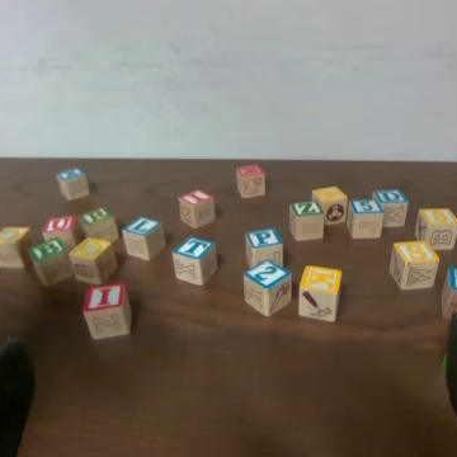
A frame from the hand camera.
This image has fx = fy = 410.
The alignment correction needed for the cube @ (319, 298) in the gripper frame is 63 millimetres to the right and 115 millimetres down.
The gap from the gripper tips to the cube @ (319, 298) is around 239 millimetres.
